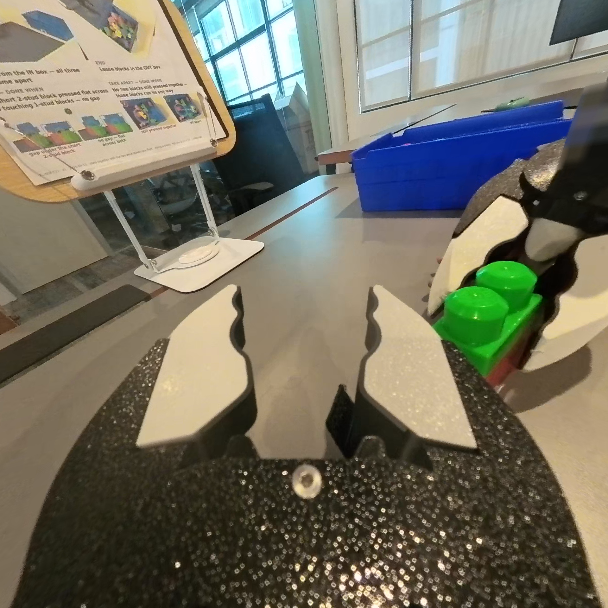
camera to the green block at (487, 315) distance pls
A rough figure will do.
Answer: Roughly 12 cm.
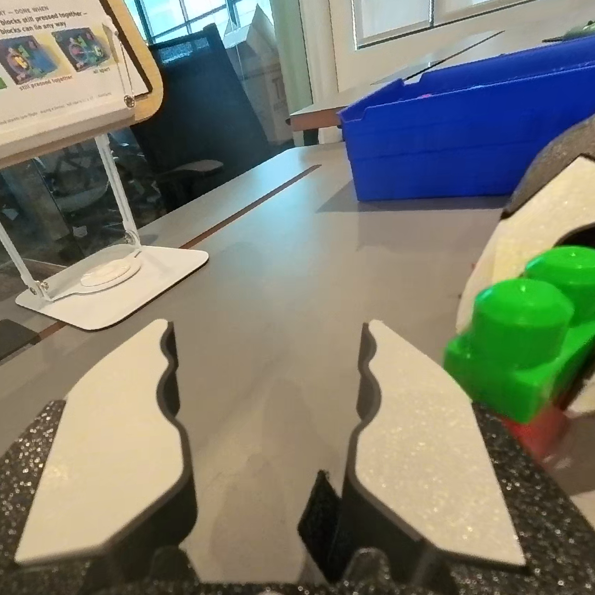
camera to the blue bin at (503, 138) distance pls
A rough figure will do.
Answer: Roughly 41 cm.
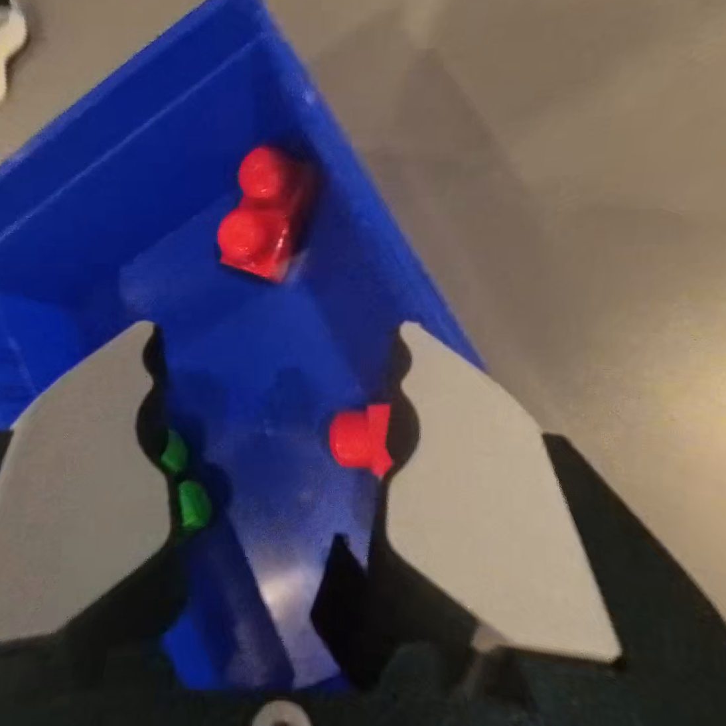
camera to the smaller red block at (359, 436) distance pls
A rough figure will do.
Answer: Roughly 25 cm.
